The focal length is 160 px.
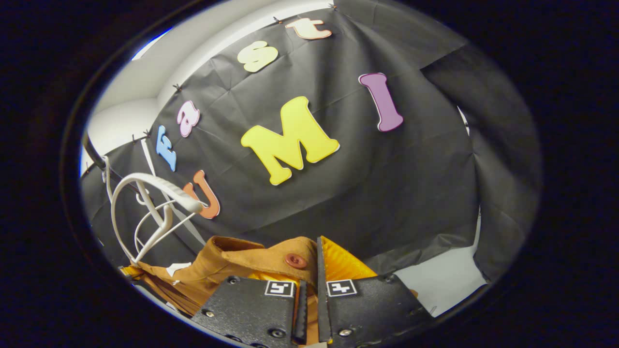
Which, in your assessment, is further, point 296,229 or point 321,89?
point 296,229

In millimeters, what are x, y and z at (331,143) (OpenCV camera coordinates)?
(81, -154, 601)

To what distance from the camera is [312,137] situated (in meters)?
0.602

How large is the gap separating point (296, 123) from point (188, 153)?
26.33 inches

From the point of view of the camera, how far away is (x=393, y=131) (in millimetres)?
562

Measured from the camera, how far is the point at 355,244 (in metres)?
0.744

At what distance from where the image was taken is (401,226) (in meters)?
0.706

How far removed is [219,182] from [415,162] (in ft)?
3.147

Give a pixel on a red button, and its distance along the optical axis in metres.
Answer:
(294,261), 0.095 metres

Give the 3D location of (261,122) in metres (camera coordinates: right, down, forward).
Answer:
(-0.216, -0.275, 0.610)

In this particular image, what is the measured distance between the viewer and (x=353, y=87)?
1.731 ft

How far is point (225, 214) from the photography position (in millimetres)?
740

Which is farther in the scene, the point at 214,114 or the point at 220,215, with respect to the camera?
the point at 220,215

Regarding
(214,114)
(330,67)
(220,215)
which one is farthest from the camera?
(220,215)

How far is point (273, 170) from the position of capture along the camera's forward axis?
0.648 meters

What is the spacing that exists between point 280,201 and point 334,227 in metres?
0.288

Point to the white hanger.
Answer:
(145,212)

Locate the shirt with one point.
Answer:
[232,270]

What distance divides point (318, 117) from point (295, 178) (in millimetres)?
303

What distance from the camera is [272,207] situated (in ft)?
2.274
